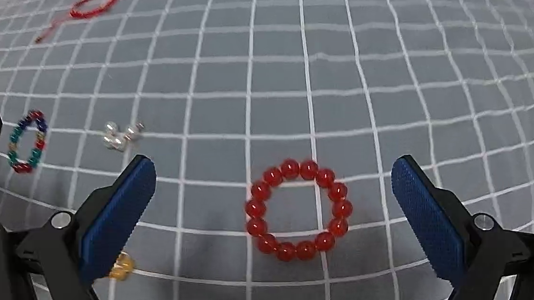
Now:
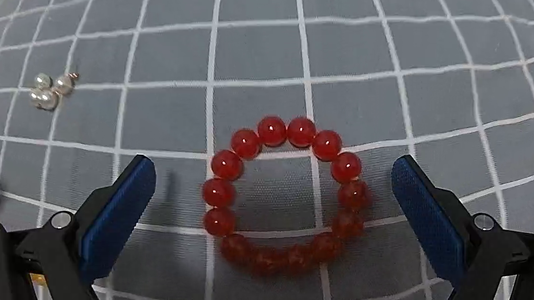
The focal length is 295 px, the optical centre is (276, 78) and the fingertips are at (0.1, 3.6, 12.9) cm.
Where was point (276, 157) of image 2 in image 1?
[292, 185]
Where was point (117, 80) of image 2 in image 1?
[177, 132]
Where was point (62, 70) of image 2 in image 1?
[128, 120]
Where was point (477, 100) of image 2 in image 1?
[433, 146]
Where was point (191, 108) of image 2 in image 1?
[235, 153]
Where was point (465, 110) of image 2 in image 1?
[423, 153]
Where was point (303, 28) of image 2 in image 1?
[310, 99]
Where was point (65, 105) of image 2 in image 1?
[134, 148]
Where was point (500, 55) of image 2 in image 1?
[455, 112]
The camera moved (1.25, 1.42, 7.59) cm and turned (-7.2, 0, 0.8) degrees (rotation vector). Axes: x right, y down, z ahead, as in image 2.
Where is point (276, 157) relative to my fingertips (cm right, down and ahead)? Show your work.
Same point in image 1: (292, 185)
Lens distortion: small
Corrected for the turn = (292, 185) rotated by (7.2, 0, -0.8) degrees = (293, 144)
Disparity in x = 293 − 276 = 17 px
Pixels from centre = 293 − 276 = 17 px
Depth = (focal length × move right − pixels from centre × move ahead) ÷ disparity = (295 × 1.25 − 17 × 7.59) ÷ 17 = (368.75 − 129.03) ÷ 17 = 239.72 ÷ 17 = 14.1 cm
Right of the camera = (x − centre x) × depth ÷ focal length = (276 − 276) × 14.1 ÷ 295 = 0.0 cm
Down from the camera = (y − centre y) × depth ÷ focal length = (157 − 78) × 14.1 ÷ 295 = 3.8 cm
Offset = (right, down, depth) − fingertips = (0.0, 3.8, 14.1) − (0.1, 3.6, 12.9) = (-0.1, 0.2, 1.2) cm
If I closed now, would that point be between the fingertips? maybe
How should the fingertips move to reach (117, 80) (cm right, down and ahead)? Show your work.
Same point in image 1: (177, 132)
Lens distortion: too large to triangulate
Estimated depth ≈ 15.0 cm
Right of the camera ≈ -9.1 cm
Down from the camera ≈ 0.1 cm
Offset = (right, down, depth) − fingertips = (-9.1, 0.1, 15.0) − (0.1, 3.6, 12.9) = (-9.2, -3.5, 2.1) cm
If I closed now, would that point be between the fingertips? no
